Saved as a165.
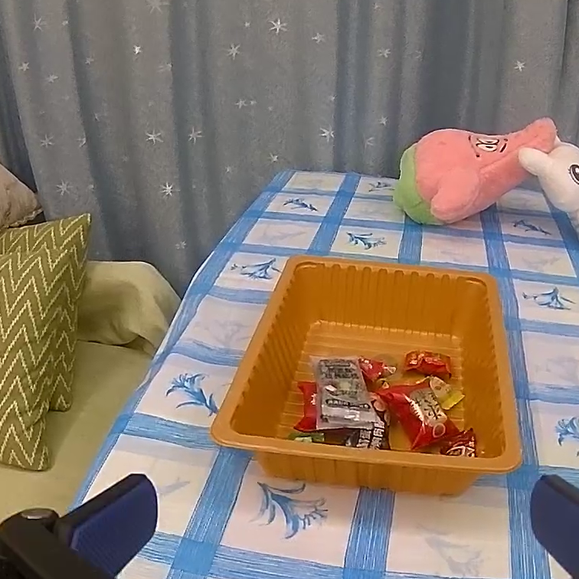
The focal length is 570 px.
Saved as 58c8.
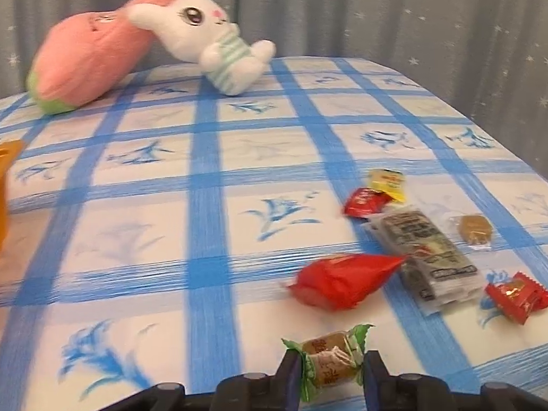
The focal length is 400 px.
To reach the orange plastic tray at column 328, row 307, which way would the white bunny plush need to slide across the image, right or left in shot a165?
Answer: Left
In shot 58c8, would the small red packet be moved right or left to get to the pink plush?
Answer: Left
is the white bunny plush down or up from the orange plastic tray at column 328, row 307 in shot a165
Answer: Up
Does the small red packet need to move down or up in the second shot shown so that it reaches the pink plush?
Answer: Up
